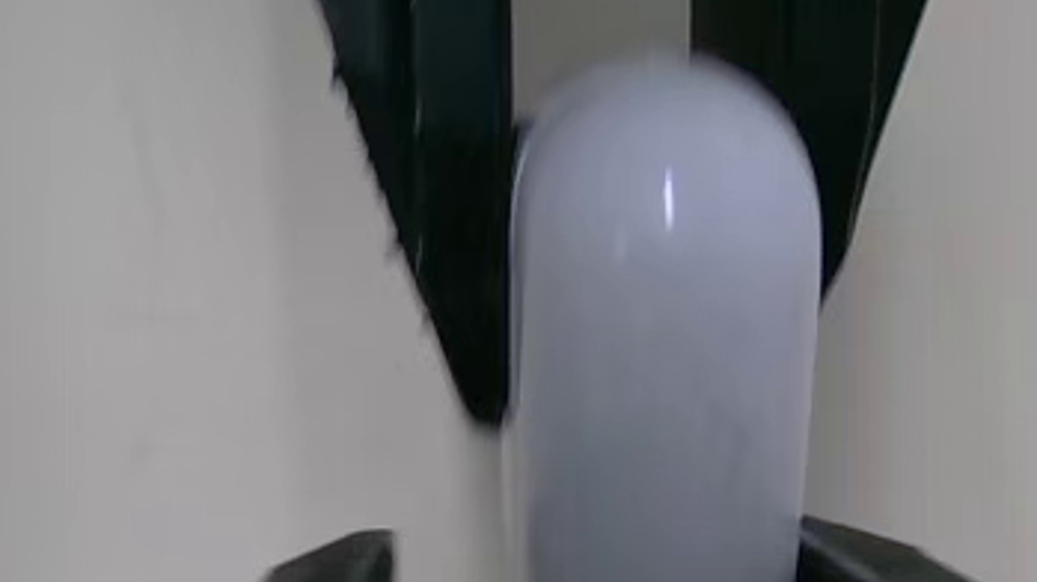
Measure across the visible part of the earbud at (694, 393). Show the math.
Real size ≈ 2.2 cm
Opposite edges: (512, 391), (810, 395)
Size in pixels = √((810 − 512)² + (395 − 391)²) = 298 px
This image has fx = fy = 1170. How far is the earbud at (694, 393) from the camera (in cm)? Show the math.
Depth = focal length × real size / size in pixels = 1170 × 2.2 / 298 = 8.6 cm
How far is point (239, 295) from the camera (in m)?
0.171
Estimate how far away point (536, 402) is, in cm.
8.6
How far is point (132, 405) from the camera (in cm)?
16.8
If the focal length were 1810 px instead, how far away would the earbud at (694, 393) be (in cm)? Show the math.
Depth = focal length × real size / size in pixels = 1810 × 2.2 / 298 = 13.4 cm
